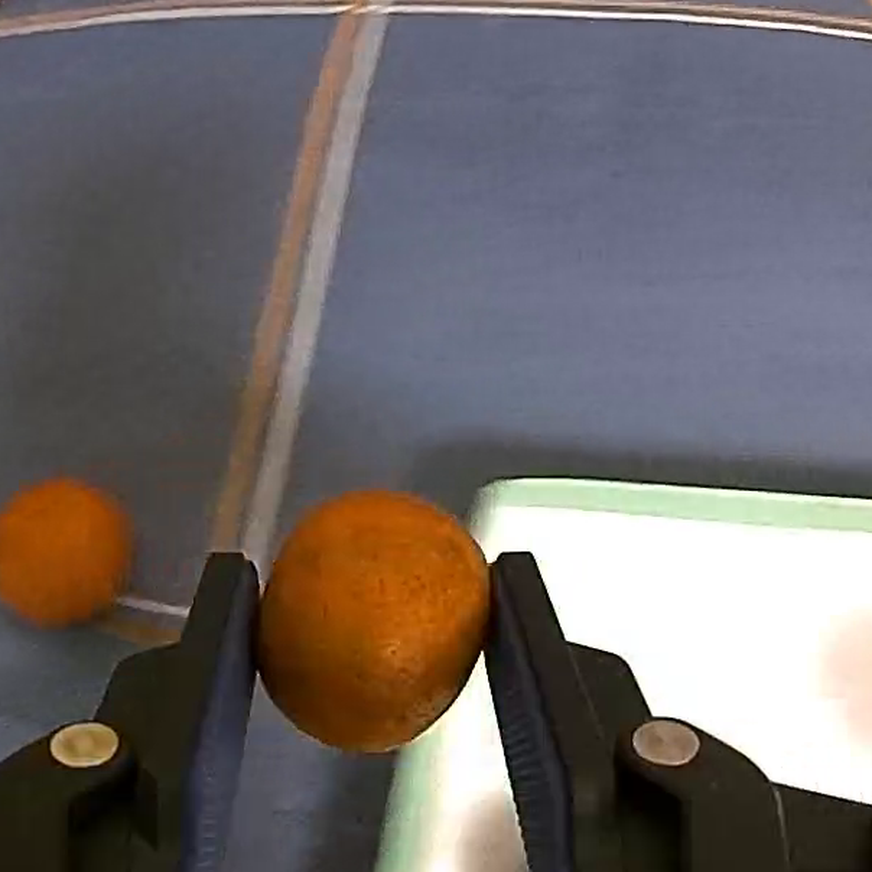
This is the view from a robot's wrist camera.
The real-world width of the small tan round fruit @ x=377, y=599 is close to 3 cm.
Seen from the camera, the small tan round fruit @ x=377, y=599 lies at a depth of 10 cm.
